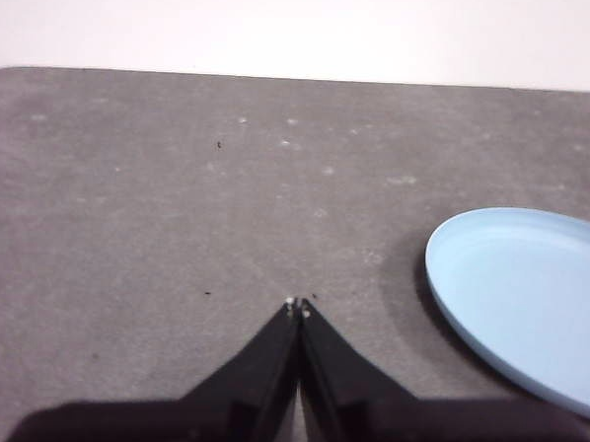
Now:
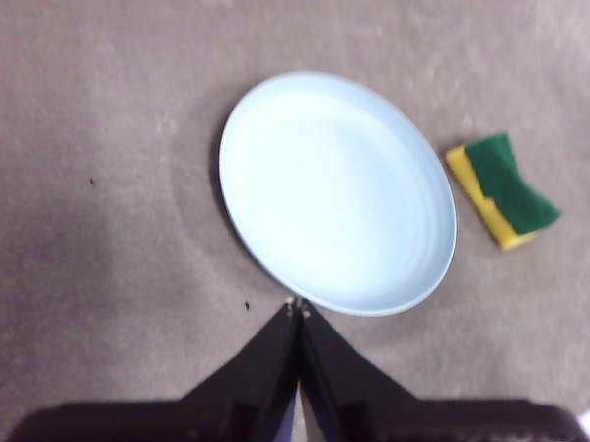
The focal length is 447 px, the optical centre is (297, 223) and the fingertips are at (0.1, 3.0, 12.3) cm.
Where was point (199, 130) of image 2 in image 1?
[402, 261]
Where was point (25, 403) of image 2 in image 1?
out of view
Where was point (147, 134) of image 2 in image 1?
[357, 264]
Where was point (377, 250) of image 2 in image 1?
out of view
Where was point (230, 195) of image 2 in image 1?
[443, 308]
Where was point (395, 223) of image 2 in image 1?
out of view
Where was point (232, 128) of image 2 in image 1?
[433, 252]
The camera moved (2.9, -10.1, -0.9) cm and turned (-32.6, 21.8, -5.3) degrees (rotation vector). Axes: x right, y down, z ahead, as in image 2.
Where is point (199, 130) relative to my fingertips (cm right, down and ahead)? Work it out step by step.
Match in image 1: (402, 261)
Lens distortion: small
Without the rotation = (402, 261) rotated by (32.6, -21.8, 5.3) degrees = (236, -11)
Parallax in y = -11 − 130 = -141 px
Pixels from centre = -11 − 223 = -234 px
Depth = (focal length × move down − pixels from centre × move ahead) / parallax = (447 × (-10.1) − (-234) × (-0.9)) / (-141) = (-4514.7 − 210.6) / (-141) = -4725.3 / (-141) = 33.5 cm
Right of the camera = (x − centre x) × depth / focal length = (199 − 297) × 33.5 / 447 = -7.3 cm
Down from the camera = (y − centre y) × depth / focal length = (130 − 223) × 33.5 / 447 = -7.0 cm
Offset = (right, down, depth) − fingertips = (-7.3, -7.0, 33.5) − (0.1, 3.0, 12.3) = (-7.4, -10.0, 21.2) cm
Between the fingers? no
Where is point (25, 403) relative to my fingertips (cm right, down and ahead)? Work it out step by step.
Match in image 1: out of view, so can't triangulate
Estimated depth ≈ 22.5 cm
Right of the camera = (x − centre x) × depth / focal length = (25 − 297) × 22.5 / 447 = -13.7 cm
Down from the camera = (y − centre y) × depth / focal length = (403 − 223) × 22.5 / 447 = 9.1 cm
Offset = (right, down, depth) − fingertips = (-13.7, 9.1, 22.5) − (0.1, 3.0, 12.3) = (-13.8, 6.1, 10.2) cm
Between the fingers? no
